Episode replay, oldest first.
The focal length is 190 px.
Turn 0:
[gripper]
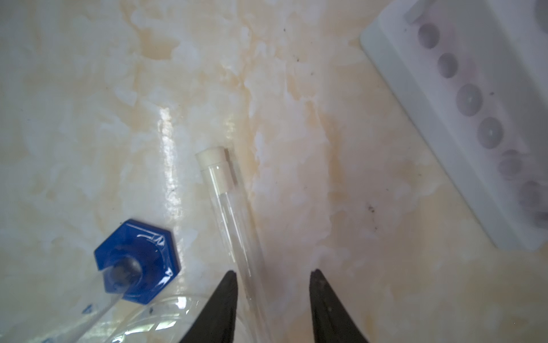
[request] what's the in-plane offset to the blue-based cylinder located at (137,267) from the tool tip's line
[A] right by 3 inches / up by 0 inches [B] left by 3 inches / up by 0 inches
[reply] [B]
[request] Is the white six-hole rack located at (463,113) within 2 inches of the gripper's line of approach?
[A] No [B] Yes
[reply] [A]
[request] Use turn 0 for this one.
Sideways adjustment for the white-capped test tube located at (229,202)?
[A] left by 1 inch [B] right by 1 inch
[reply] [A]
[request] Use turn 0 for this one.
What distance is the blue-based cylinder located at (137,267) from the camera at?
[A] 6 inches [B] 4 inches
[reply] [B]
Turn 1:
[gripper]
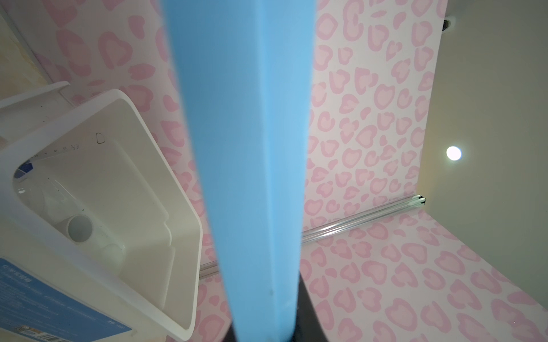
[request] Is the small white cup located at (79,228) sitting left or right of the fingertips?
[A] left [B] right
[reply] [A]
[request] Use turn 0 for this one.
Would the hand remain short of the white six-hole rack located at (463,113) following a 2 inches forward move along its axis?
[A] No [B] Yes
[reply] [A]
